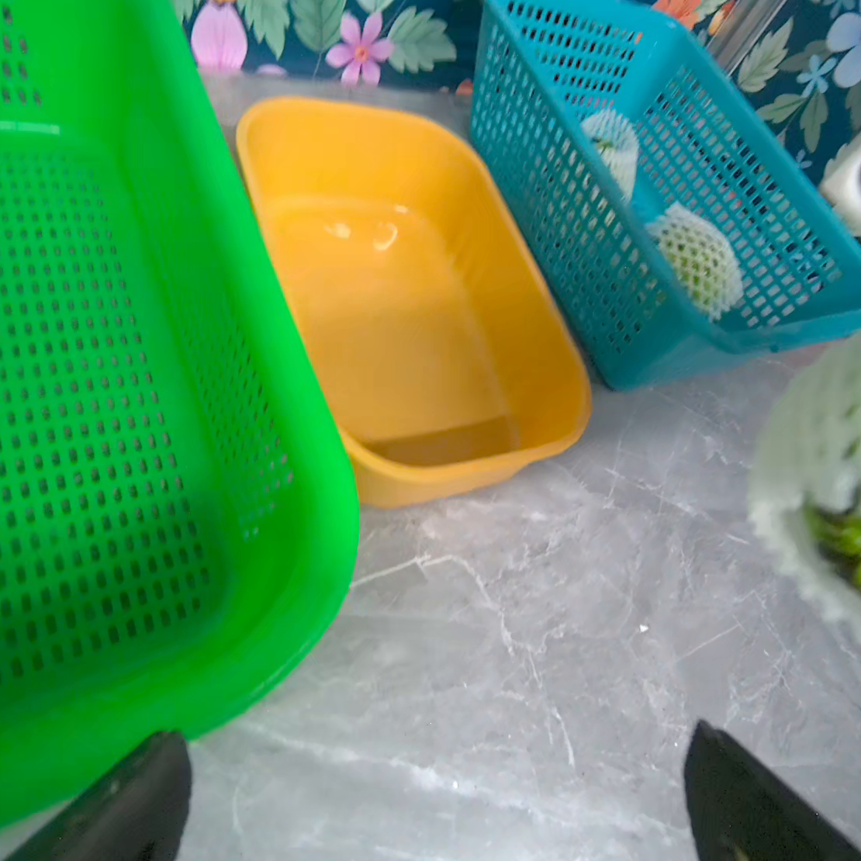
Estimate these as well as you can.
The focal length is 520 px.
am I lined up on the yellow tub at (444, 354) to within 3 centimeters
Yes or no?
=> yes
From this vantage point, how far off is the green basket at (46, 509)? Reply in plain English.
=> The camera is separated from the green basket by 23 centimeters.
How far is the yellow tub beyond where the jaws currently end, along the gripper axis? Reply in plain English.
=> Depth-wise, along the approach, the yellow tub lies in front of the fingers by 29 centimeters.
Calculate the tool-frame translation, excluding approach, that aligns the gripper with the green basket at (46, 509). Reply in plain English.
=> The alignment correction needed for the green basket at (46, 509) in the gripper's own frame is 18 centimeters to the left and 3 centimeters down.
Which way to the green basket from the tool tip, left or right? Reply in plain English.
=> In the photo, the green basket is found to the left of the gripper.
